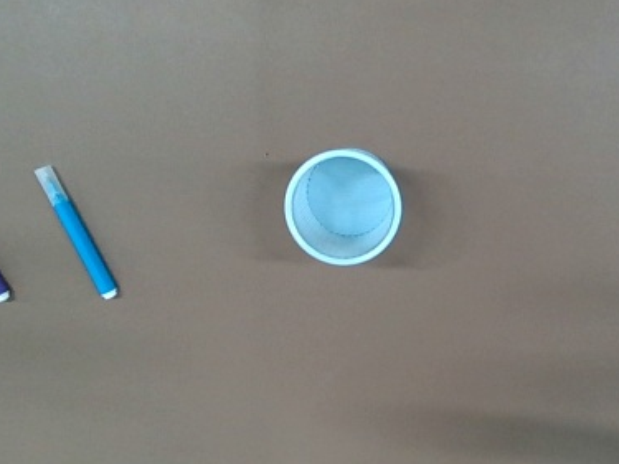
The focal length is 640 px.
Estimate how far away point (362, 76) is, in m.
0.56
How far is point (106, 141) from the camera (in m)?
0.58
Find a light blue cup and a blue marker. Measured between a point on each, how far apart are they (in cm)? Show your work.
Light blue cup: at (342, 205), depth ~ 58.2 cm
Blue marker: at (71, 222), depth ~ 59.2 cm
Gap across the image ~ 25.3 cm
Depth gap = 59.2 - 58.2 = 1.0 cm
Total distance = sqrt(gap across the image**2 + depth gap**2) = sqrt(25.3**2 + 1.0**2) = 25.3 cm
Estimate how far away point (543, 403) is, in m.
0.64
